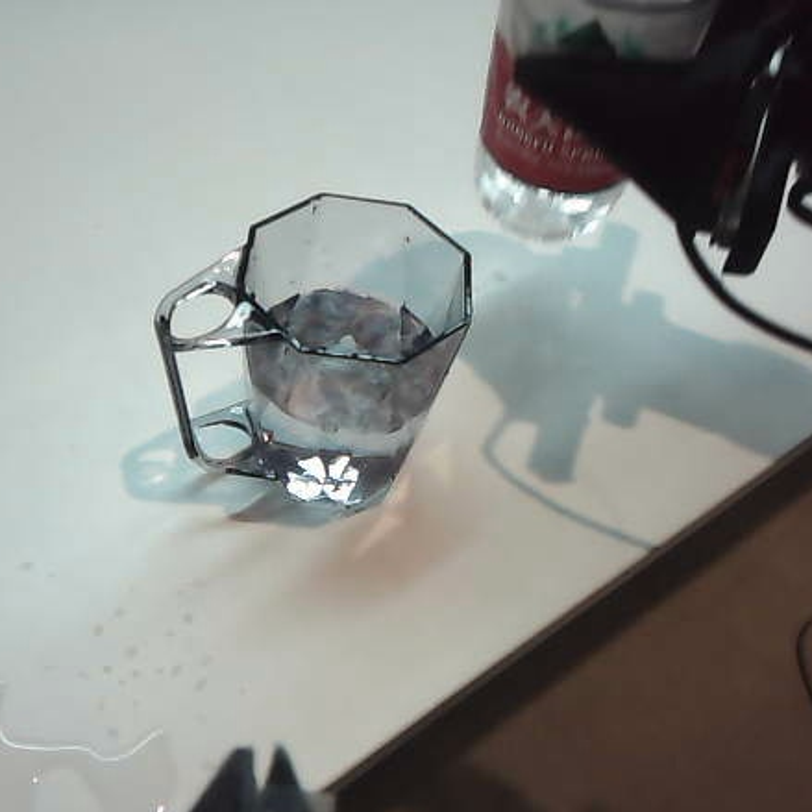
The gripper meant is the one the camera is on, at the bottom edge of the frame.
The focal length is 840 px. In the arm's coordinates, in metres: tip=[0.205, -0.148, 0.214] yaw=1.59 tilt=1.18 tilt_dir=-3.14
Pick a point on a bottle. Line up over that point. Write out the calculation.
Bottle: at (539, 139)
Going straight down, the gripper lands: below the picture
Gap right in the picture ≈ 0.085 m
Gap up in the picture ≈ 0.267 m
Picture right, in the arm's axes = (cos(yaw), sin(yaw)) = (cos(1.59), sin(1.59)) = (-0.019, 1.000)
Picture up, in the arm's axes = (-sin(yaw), cos(yaw)) = (-1.000, -0.019)
Move = gap right · picture right + gap up · picture up = 0.085 · (-0.019, 1.000) + 0.267 · (-1.000, -0.019) = (-0.269, 0.080) m
Goal = tip + move = (0.205, -0.148) + (-0.269, 0.080) = (-0.064, -0.068) m
Length of the move = √((-0.269)² + 0.080²) = 0.281 m
Lined up already (within 0.02 m)? 0.281 ≥ 0.02, so no
